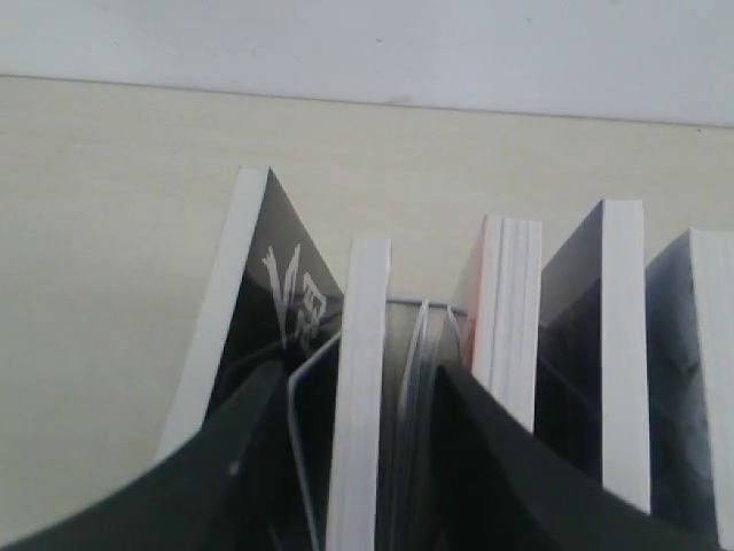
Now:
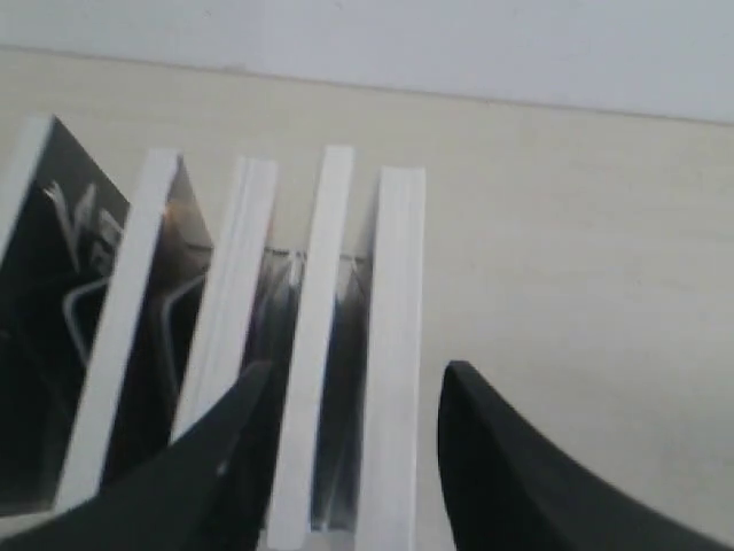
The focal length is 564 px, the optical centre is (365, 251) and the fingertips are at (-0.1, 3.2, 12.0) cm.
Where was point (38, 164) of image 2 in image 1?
[256, 228]
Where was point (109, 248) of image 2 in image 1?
[309, 317]
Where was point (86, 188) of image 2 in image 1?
[294, 250]
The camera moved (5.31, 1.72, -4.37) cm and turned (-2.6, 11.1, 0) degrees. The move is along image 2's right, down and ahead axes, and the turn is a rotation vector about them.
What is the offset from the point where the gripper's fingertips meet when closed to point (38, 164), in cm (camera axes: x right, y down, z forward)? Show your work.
In image 1: (256, 228)
Lens distortion: small
Without the rotation = (256, 228) rotated by (2.6, -11.1, 0) degrees = (136, 200)
Parallax in x = 136 − 38 = 98 px
Pixels from centre = 136 − 365 = -229 px
Depth = (focal length × move right − pixels from centre × move ahead) / parallax = (564 × 5.31 − (-229) × (-4.37)) / 98 = (2994.84 − 1000.73) / 98 = 1994.11 / 98 = 20.3 cm
Right of the camera ≈ -11.6 cm
Down from the camera ≈ -3.1 cm
Offset = (right, down, depth) − fingertips = (-11.6, -3.1, 20.3) − (-0.1, 3.2, 12.0) = (-11.5, -6.3, 8.3) cm
Is that point where the fingertips would close? no
